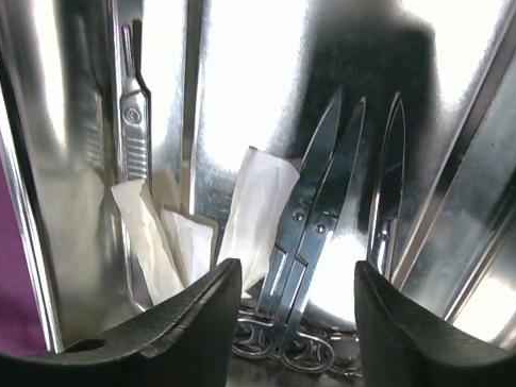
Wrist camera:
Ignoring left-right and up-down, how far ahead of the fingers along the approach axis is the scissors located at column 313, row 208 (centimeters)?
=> Roughly 1.9 cm ahead of the tips.
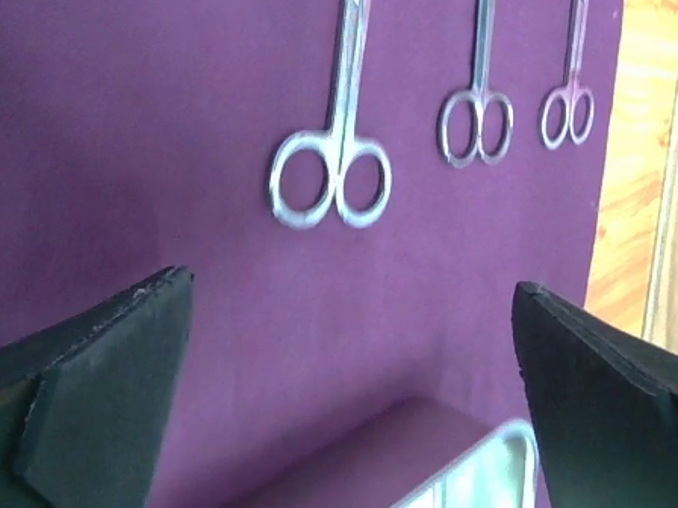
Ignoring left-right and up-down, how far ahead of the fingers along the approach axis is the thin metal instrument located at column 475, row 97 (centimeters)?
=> Roughly 10.5 cm ahead of the tips.
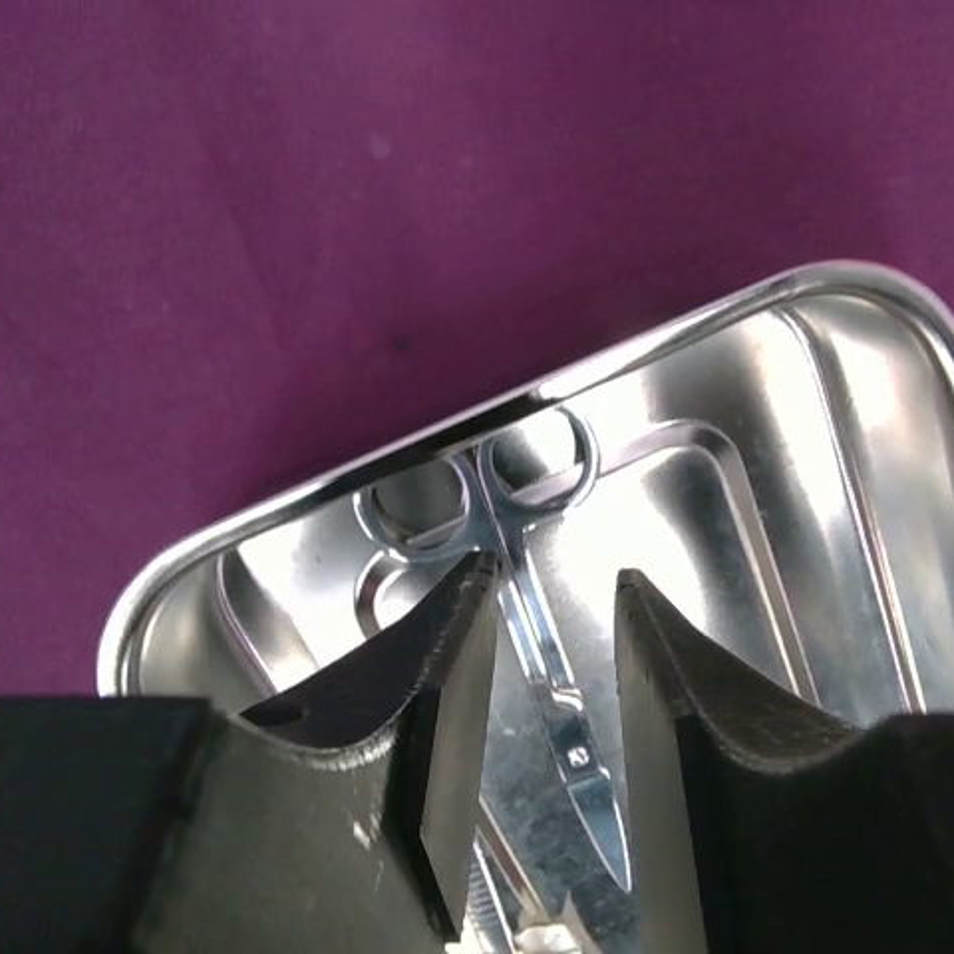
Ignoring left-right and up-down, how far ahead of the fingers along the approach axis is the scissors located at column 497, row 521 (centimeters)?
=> Roughly 2.3 cm ahead of the tips.
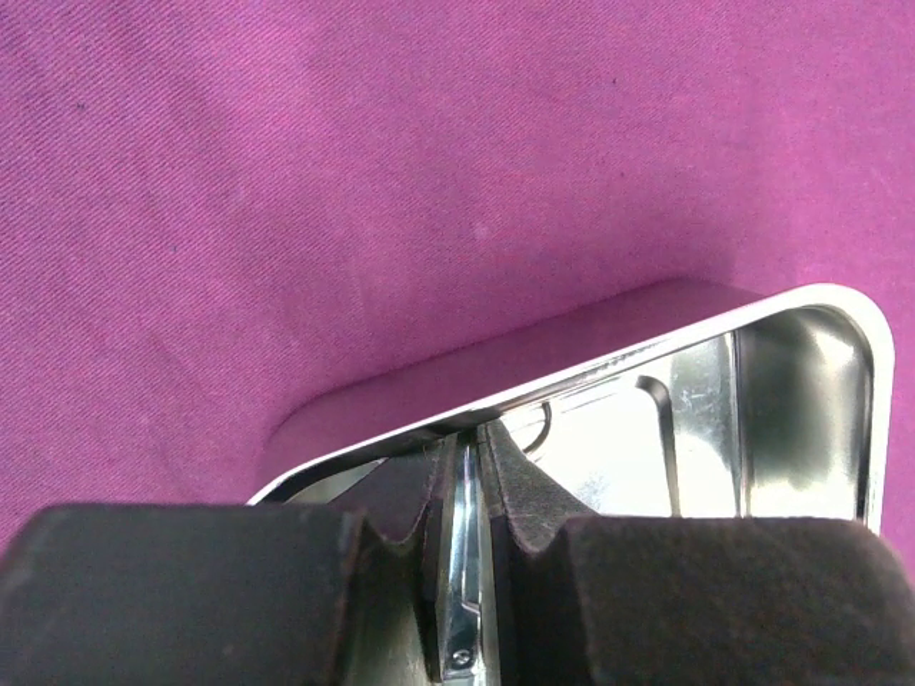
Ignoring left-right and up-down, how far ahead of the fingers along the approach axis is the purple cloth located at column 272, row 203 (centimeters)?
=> Roughly 2.0 cm ahead of the tips.
